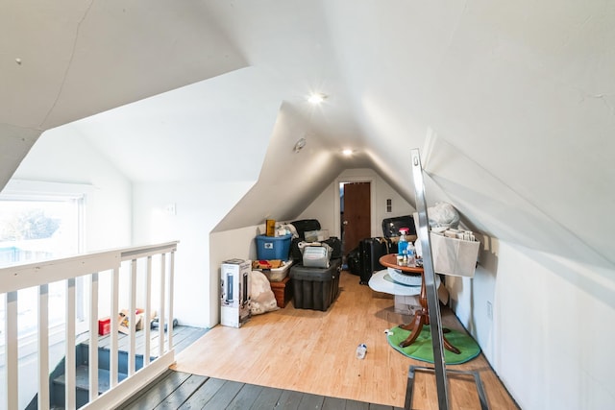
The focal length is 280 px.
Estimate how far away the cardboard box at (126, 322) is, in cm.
297.7
